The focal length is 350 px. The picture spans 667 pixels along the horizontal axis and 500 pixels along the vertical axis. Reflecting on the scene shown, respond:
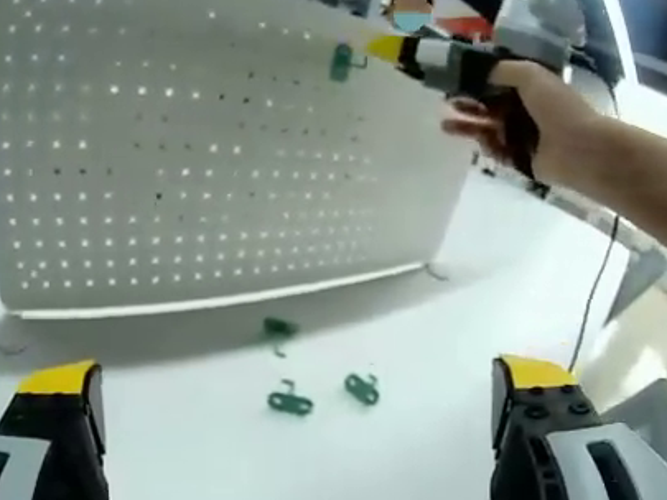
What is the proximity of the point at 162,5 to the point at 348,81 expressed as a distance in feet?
0.726

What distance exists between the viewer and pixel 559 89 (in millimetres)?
190

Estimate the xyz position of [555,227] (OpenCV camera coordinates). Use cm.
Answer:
(95.2, -5.9, 127.8)

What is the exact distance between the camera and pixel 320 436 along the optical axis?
307 mm

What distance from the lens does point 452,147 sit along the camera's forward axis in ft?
1.783

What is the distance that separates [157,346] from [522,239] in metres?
1.046

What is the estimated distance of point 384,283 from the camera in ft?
1.935

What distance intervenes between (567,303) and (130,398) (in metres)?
0.846

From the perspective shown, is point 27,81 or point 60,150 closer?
point 27,81

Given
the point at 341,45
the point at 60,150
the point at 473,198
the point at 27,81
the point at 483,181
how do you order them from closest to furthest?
1. the point at 27,81
2. the point at 60,150
3. the point at 341,45
4. the point at 473,198
5. the point at 483,181

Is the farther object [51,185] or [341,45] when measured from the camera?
[341,45]

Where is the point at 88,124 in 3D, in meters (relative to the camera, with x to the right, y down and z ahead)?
(-0.212, -0.104, 0.234)

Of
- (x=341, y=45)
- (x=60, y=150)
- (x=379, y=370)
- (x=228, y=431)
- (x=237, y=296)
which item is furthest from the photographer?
(x=237, y=296)

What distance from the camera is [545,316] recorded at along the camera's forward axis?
24.07 inches

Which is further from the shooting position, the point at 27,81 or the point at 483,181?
the point at 483,181

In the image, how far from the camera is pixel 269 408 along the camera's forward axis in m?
0.321

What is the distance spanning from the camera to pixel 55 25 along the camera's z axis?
16.9 cm

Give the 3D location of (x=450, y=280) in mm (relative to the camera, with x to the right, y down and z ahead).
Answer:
(229, 64, 660)

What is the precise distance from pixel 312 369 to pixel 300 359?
1.9cm

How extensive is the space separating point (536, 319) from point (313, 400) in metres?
0.480

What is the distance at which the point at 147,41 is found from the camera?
0.745ft

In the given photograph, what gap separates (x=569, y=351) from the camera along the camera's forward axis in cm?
51.8

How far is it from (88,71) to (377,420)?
43.3 centimetres
